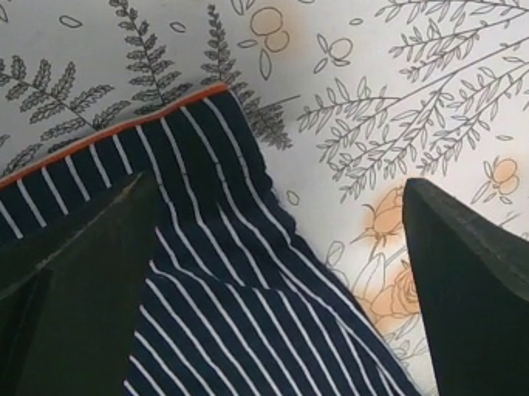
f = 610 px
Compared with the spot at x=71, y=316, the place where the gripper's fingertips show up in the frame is higher.
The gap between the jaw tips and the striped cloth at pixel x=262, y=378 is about 0.099 m.
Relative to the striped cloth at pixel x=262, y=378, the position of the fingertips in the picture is higher.
